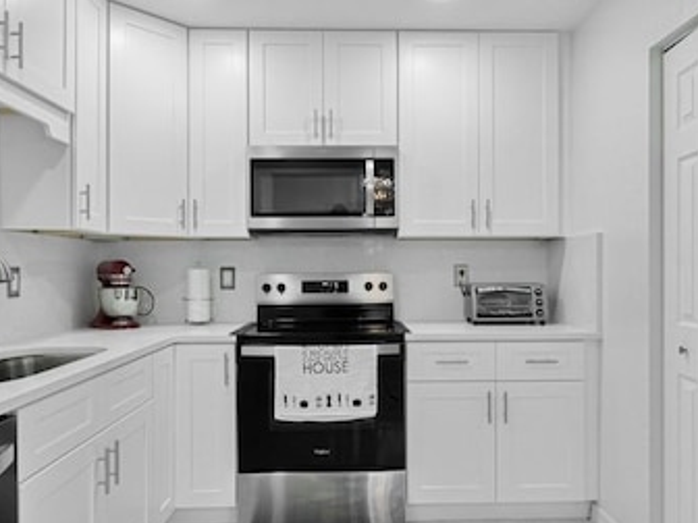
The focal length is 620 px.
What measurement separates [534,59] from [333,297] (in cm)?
164

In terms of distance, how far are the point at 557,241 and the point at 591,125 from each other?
0.71 m

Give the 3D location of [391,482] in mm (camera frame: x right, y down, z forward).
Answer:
(203, 1036, 2884)

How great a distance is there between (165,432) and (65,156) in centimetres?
125

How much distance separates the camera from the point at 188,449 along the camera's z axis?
2.91 m

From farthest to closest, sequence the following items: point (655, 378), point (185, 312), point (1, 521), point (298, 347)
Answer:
point (185, 312) → point (298, 347) → point (655, 378) → point (1, 521)

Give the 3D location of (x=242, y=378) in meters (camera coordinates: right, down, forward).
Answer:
(-0.49, 0.55, 2.90)

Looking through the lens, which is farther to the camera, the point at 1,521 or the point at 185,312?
the point at 185,312

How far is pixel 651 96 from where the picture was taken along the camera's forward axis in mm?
2419

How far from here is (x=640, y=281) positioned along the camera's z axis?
2472 millimetres

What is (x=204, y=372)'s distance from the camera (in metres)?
2.93

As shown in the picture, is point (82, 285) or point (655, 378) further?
point (82, 285)

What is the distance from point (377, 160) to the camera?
10.5 feet

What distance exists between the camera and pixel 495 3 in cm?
292

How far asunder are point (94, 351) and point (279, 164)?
1.31 m

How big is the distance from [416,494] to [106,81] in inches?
94.6

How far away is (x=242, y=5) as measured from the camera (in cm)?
299

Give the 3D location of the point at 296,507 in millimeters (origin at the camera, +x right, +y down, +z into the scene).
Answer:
(-240, 1140, 2870)

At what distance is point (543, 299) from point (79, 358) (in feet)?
7.34

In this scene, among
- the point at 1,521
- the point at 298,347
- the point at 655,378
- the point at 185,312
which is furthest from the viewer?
the point at 185,312

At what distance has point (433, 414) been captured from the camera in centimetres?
293

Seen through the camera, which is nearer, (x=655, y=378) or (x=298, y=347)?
(x=655, y=378)

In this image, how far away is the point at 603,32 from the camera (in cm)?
287
